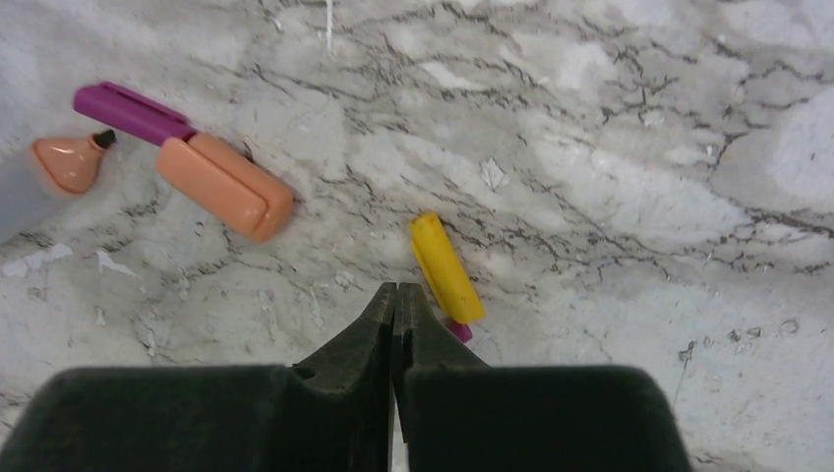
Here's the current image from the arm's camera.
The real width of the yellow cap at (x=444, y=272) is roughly 13 mm.
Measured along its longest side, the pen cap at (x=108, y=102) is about 42 mm.
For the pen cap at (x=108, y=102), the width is 15 mm.
